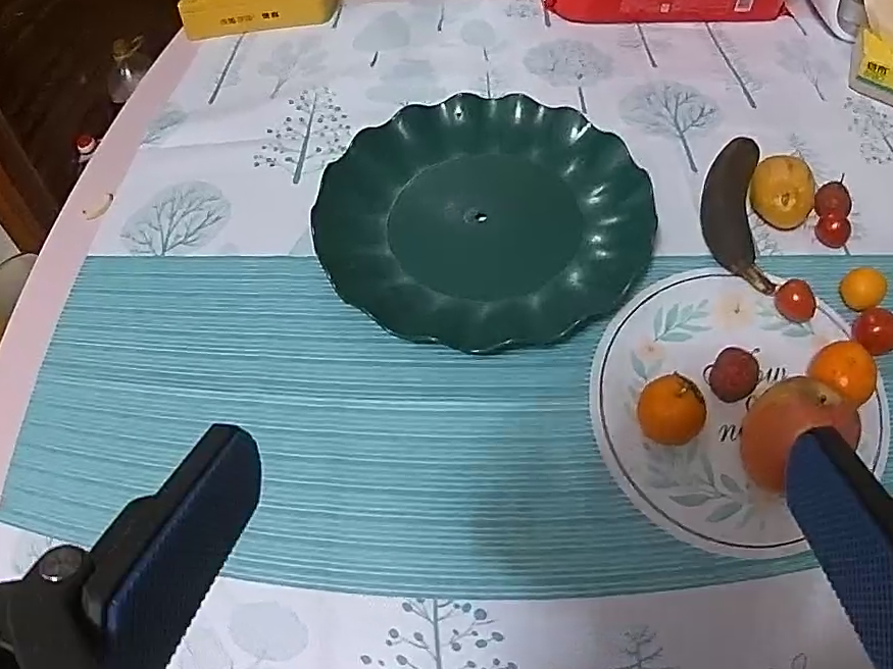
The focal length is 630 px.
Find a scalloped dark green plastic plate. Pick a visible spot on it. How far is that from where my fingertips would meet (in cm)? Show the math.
Where the fingertips would meet: pixel (514, 418), depth ≈ 13.1 cm
Scalloped dark green plastic plate: pixel (470, 222), depth ≈ 45.0 cm
Forward = object depth − fingertip depth = 45.0 − 13.1 = 31.9 cm
Right of the fingertips ≈ -3.2 cm
Down from the fingertips ≈ -5.7 cm
Straight-line distance = √(forward² + right² + down²) = √(31.9² + (-3.2)² + (-5.7)²) = 32.6 cm
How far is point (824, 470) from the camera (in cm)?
9.5
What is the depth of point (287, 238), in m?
0.446
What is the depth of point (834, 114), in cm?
56.2
